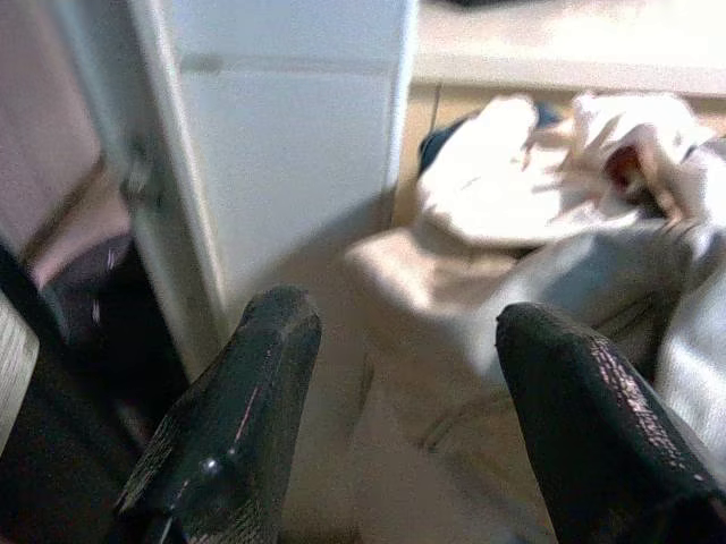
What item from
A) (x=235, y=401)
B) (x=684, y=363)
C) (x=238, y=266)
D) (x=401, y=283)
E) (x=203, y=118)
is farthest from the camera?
(x=238, y=266)

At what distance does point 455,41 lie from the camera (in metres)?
0.586

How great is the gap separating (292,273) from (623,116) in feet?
0.902

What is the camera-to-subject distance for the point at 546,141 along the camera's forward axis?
1.196ft

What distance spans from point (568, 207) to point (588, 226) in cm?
1.6

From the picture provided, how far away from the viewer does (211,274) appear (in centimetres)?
36.3

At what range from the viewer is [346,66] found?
263 millimetres

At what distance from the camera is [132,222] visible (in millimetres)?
331

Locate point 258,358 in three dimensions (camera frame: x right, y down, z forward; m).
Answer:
(-0.016, 0.013, 0.069)

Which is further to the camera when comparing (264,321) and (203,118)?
(203,118)

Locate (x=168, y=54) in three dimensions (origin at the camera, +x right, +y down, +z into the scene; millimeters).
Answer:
(-106, -117, 247)

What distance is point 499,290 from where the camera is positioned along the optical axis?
0.190m

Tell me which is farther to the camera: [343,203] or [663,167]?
[343,203]

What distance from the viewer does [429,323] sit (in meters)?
0.206

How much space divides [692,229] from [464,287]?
86mm

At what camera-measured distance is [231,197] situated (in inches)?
12.84

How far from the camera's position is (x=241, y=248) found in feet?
1.185

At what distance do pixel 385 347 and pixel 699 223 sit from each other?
0.152m

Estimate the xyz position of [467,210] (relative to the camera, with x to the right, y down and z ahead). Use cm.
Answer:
(5.5, -3.4, 25.1)

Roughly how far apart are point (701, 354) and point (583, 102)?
27.7cm

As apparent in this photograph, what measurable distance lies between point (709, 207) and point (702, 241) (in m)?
0.097

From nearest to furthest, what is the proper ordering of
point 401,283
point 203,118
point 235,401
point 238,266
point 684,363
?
point 235,401 < point 684,363 < point 401,283 < point 203,118 < point 238,266

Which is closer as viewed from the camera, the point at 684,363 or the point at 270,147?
the point at 684,363
